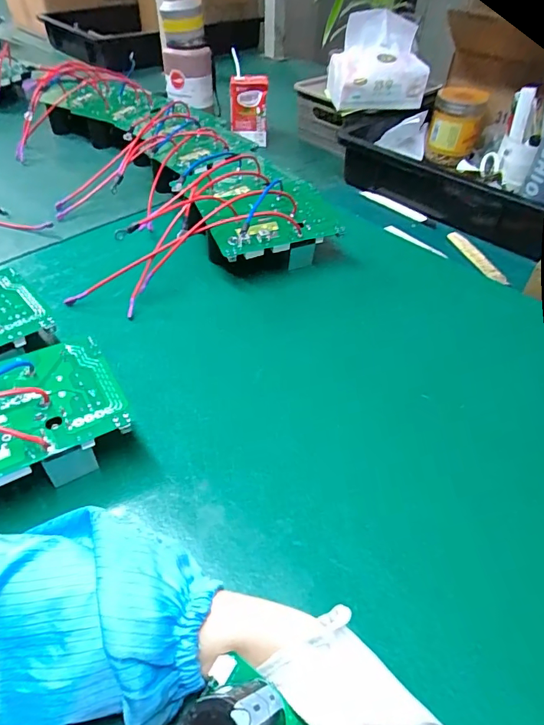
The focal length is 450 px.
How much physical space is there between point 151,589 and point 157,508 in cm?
11.7

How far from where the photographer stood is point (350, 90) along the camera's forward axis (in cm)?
72.2

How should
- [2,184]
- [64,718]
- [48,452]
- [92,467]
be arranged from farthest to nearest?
[2,184], [92,467], [48,452], [64,718]

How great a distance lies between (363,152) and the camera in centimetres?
71.0

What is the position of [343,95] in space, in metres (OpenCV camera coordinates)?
(0.115, -0.432, 0.732)

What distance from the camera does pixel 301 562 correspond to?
32.5 cm

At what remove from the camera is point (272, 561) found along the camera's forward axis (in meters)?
0.322

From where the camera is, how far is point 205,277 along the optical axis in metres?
0.558

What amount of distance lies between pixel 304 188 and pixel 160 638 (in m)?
0.548

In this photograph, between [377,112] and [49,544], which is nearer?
[49,544]

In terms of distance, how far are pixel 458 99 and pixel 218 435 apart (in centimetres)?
75.0

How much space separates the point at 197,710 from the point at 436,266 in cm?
53.9

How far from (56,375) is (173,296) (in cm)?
19.9

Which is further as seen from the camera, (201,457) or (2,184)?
(2,184)

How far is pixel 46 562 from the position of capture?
0.252 m

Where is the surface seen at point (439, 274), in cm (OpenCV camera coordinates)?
(21.5, -11.2, 57.9)

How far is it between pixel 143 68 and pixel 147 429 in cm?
121.2

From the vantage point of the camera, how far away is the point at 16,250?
1.930 feet

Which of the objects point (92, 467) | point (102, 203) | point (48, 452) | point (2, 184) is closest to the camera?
point (48, 452)

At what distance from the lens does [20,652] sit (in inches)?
9.27

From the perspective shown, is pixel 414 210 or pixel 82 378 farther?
pixel 414 210

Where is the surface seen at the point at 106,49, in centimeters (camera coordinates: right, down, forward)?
(-47.8, -90.6, 130.7)

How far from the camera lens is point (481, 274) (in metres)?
0.581
